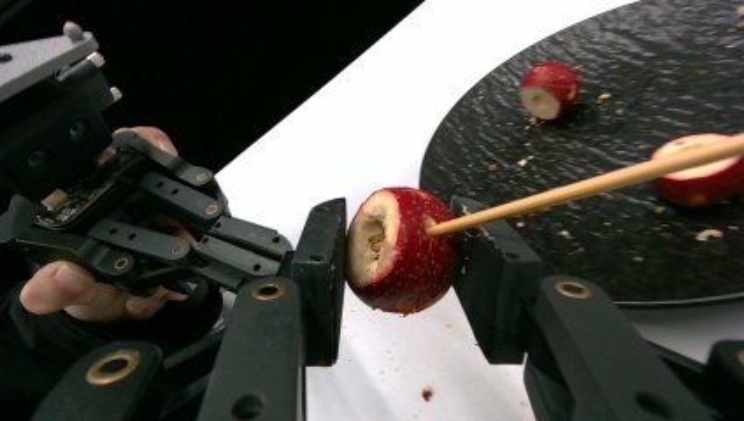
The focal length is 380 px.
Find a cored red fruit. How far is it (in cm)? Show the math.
Position in the image: (404, 251)
Endpoints: (400, 188), (400, 313)
Size in the image = 313 - 188 = 125 px
True size ~ 2.9 cm
Depth = focal length * true size / size in the image = 380 * 2.9 / 125 = 8.8 cm
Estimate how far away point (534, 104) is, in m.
0.22
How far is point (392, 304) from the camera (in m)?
0.09
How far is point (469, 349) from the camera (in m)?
0.17
